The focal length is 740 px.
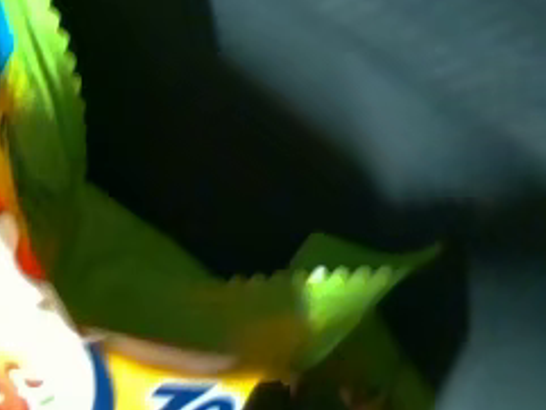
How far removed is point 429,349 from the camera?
0.13m

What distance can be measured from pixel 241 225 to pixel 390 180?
0.088 ft

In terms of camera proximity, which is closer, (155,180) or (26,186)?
(26,186)

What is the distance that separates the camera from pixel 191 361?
89mm

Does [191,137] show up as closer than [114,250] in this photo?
No

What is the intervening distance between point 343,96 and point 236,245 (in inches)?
1.25

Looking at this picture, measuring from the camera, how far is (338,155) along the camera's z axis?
0.404ft

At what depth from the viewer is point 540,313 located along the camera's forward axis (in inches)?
4.86

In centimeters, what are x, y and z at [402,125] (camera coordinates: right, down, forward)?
(2.1, -1.3, 12.0)

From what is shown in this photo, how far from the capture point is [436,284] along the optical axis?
4.90 inches

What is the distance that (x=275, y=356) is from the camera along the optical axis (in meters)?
0.09

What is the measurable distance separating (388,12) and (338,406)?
65mm

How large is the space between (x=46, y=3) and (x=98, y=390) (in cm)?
4.9

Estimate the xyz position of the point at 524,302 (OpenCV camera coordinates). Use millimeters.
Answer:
(42, 16, 123)

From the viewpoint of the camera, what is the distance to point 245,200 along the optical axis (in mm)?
127

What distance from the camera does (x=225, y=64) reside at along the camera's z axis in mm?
123

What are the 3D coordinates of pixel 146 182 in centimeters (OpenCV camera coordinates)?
(-2.2, -0.4, 13.0)

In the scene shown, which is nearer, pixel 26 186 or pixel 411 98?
pixel 26 186

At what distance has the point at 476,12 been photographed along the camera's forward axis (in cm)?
11.5

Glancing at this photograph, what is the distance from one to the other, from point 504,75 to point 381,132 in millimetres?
22

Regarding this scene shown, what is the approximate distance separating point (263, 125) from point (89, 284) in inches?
1.68
